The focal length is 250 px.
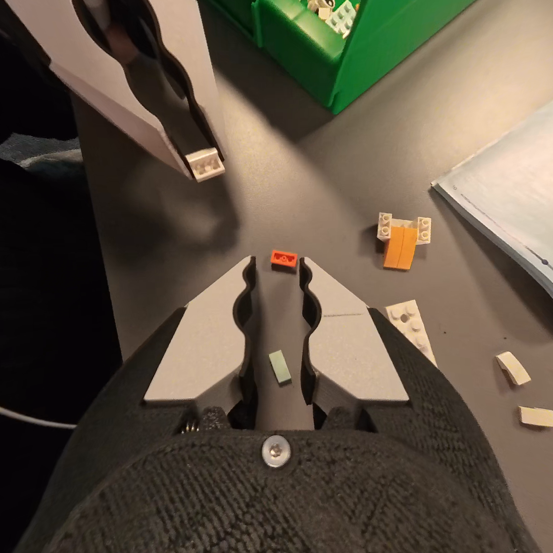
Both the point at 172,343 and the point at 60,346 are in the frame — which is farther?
the point at 60,346

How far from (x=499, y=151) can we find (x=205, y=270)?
212 millimetres

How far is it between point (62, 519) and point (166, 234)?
0.481ft

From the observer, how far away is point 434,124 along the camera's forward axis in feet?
0.57

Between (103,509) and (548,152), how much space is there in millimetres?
265

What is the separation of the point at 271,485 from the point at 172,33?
167mm

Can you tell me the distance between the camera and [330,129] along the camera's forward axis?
177 millimetres

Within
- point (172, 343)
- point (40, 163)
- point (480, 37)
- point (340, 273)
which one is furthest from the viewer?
point (40, 163)

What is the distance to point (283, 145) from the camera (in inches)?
6.92

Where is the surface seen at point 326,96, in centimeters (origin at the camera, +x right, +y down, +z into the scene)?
(2.9, -10.4, 14.4)

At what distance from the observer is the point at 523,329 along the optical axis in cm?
14.8

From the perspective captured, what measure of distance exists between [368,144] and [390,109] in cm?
3.3

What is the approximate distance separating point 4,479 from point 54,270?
132 millimetres

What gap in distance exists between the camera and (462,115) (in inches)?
6.90

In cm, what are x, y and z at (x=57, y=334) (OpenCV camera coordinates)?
(-15.6, 4.2, 17.5)

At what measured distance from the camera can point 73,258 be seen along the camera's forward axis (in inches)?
8.08

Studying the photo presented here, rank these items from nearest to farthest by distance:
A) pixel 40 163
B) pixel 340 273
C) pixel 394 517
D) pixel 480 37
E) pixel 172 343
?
pixel 394 517
pixel 172 343
pixel 340 273
pixel 480 37
pixel 40 163

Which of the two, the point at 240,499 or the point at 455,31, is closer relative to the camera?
the point at 240,499

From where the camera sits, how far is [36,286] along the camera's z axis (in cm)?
16.8

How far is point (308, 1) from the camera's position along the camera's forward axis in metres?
0.19

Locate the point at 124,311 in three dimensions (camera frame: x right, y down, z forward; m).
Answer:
(-0.097, 0.023, 0.158)

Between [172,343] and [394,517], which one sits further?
[172,343]

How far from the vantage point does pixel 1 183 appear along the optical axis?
18.0 centimetres
